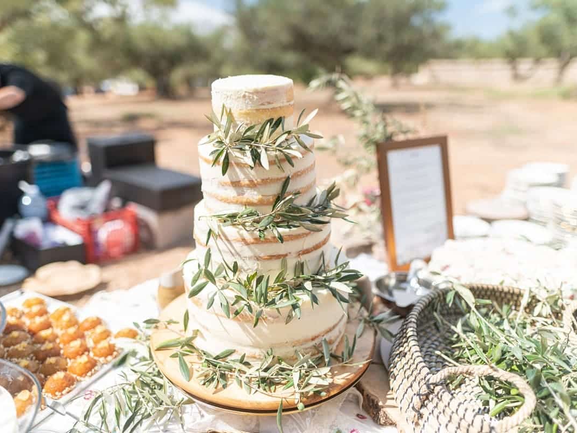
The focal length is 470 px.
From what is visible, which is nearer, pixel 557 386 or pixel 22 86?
pixel 557 386

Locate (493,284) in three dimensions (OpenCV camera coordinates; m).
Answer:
(0.79, 0.26, 1.81)

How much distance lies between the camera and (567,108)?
1606cm

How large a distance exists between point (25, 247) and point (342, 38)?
15.2m

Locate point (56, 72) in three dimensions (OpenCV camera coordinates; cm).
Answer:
(-735, -457, 1471)

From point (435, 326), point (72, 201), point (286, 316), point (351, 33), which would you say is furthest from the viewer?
point (351, 33)

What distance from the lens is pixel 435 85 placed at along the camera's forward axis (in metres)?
30.2

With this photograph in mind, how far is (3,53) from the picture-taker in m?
12.3

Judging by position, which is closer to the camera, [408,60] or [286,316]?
[286,316]

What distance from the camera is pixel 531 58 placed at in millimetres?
34166

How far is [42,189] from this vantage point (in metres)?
5.56

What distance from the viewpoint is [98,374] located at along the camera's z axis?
177 centimetres

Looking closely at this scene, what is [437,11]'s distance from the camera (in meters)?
18.8

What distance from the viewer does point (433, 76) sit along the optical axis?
107 feet

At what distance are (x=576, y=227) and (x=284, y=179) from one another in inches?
65.6

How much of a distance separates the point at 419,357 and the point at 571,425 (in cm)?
40

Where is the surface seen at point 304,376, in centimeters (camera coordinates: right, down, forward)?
(5, 49, 142)

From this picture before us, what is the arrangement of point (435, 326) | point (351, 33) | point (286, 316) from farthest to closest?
point (351, 33)
point (435, 326)
point (286, 316)

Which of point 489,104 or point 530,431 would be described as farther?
point 489,104

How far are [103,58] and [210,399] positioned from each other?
2505cm

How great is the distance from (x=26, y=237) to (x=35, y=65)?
35.9ft

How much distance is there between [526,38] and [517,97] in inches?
567

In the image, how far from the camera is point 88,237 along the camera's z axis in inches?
176
